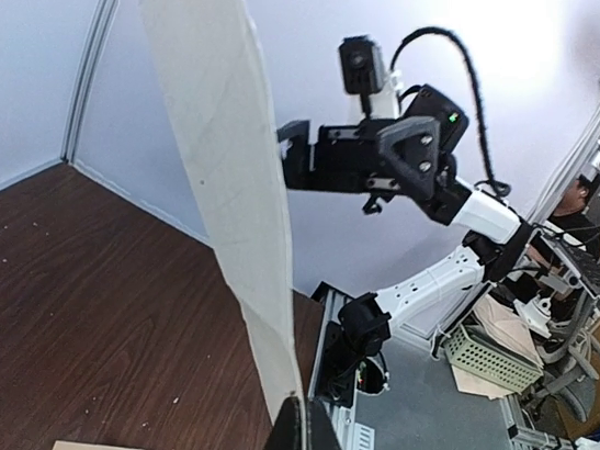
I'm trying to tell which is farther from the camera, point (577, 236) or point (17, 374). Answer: point (577, 236)
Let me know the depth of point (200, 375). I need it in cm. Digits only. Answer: 50.1
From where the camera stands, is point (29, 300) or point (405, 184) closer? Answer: point (405, 184)
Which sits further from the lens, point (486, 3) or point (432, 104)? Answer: point (486, 3)
